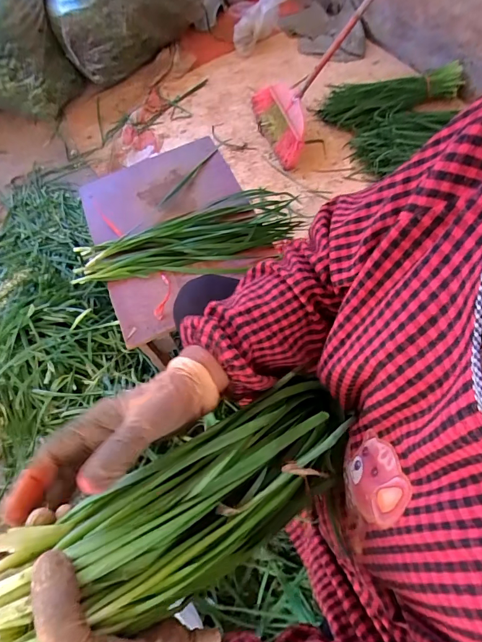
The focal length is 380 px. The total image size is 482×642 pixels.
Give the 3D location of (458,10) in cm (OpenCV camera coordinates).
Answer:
(65.6, -93.7, 112.1)

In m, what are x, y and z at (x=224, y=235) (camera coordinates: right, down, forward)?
(-0.030, -0.161, 0.717)

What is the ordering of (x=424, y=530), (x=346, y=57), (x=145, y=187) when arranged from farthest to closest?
(x=346, y=57) → (x=145, y=187) → (x=424, y=530)

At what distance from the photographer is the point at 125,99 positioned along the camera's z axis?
146.2 centimetres

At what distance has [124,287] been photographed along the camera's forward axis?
707 mm

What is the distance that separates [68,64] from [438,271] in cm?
174.2

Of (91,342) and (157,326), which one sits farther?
(91,342)

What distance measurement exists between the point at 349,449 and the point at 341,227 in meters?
0.202

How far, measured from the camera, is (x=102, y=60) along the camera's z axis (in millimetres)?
1409

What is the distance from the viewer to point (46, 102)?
55.91 inches

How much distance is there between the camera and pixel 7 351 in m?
0.877

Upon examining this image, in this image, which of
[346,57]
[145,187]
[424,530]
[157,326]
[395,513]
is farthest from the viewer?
[346,57]

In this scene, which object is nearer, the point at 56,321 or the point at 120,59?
the point at 56,321

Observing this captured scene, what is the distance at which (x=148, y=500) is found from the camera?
0.280 metres

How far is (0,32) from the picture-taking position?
1.180 meters

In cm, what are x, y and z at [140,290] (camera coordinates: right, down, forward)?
(-18.6, -5.7, 70.5)

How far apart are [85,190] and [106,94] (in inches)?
34.56

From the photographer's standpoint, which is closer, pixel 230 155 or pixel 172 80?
pixel 230 155

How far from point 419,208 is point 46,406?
844 mm

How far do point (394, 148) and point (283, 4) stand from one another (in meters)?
0.839

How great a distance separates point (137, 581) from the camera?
0.252 metres

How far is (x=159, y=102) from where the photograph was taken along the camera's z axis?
4.664 feet

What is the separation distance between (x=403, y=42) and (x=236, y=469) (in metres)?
1.546
